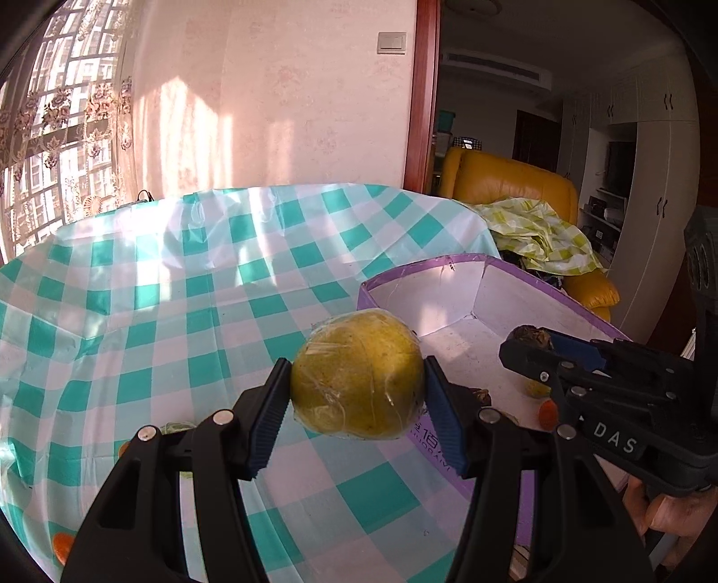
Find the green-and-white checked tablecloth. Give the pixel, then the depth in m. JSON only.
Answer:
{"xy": [180, 314], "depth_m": 0.399}

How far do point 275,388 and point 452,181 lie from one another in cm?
152.4

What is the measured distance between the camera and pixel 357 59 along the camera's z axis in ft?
2.115

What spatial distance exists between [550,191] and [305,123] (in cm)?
125.2

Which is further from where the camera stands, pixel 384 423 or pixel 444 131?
pixel 444 131

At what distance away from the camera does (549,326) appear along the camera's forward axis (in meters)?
0.329

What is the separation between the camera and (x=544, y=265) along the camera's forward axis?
933 millimetres

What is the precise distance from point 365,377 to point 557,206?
1.572 meters

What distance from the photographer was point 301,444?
242 millimetres

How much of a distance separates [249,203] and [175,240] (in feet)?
0.593

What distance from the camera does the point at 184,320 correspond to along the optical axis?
15.33 inches

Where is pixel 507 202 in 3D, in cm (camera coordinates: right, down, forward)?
(72.9, -45.5, 115.5)

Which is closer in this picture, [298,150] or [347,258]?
[347,258]

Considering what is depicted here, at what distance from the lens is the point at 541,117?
10.327 feet

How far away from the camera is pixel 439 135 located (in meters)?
3.459

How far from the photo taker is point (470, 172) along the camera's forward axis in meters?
1.283

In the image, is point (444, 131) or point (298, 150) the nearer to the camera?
point (298, 150)

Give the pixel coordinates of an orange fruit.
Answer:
(63, 545)

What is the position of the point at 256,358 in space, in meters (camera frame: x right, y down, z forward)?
(-0.134, 0.083, 0.341)
